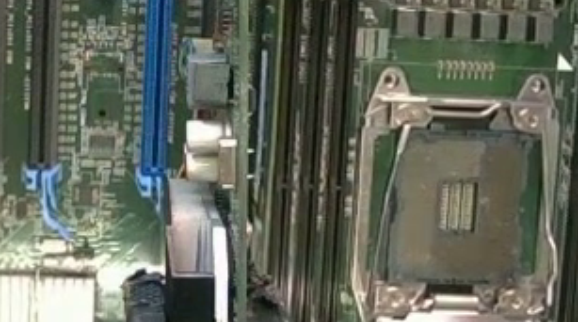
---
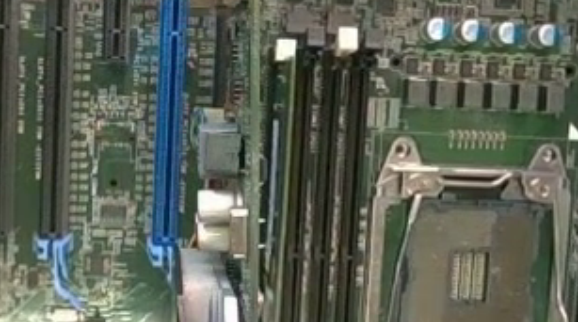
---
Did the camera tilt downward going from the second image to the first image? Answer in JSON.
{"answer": "yes"}

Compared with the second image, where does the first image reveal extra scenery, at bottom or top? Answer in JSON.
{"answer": "bottom"}

